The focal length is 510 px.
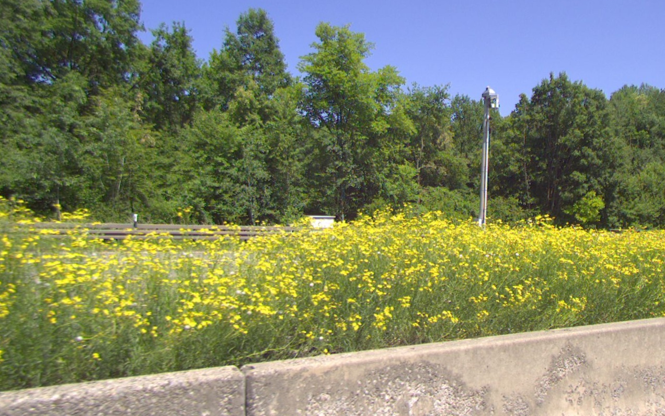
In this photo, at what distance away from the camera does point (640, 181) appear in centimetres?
3855

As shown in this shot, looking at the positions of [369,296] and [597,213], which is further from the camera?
[597,213]

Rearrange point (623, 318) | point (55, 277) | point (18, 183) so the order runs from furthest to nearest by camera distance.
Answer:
point (18, 183) > point (623, 318) > point (55, 277)

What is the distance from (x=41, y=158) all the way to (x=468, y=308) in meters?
24.8

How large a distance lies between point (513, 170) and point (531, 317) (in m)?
38.5

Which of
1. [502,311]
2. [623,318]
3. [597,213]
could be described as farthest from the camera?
[597,213]

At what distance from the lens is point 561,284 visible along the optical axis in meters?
3.61

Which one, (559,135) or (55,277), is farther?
(559,135)

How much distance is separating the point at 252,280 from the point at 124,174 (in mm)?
26944

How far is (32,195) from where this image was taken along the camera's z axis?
2631 centimetres

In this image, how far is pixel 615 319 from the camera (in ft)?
10.9

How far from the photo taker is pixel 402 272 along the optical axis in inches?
115

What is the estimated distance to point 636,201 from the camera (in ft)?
116

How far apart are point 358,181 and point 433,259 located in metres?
32.7

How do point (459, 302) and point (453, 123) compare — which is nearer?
point (459, 302)

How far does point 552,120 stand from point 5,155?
37.3 metres

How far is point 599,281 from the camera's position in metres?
3.56

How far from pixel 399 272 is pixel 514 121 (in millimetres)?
39503

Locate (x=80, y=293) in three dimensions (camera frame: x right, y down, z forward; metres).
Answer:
(-1.21, 0.40, 2.63)

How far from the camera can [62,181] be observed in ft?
79.5

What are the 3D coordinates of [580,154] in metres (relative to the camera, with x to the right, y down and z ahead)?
(17.77, -3.72, 35.42)

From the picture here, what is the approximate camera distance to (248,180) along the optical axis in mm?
33042

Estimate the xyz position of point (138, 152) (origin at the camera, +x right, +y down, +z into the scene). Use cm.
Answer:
(-1092, -303, 3080)
